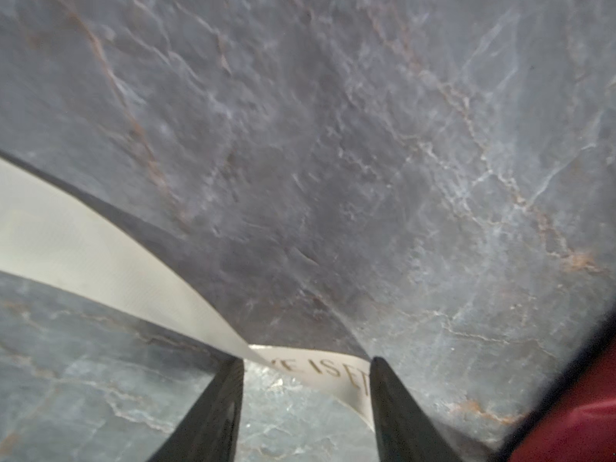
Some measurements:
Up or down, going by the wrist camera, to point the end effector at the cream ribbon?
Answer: Nudge it up.
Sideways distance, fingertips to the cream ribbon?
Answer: For the cream ribbon: 73 mm left.
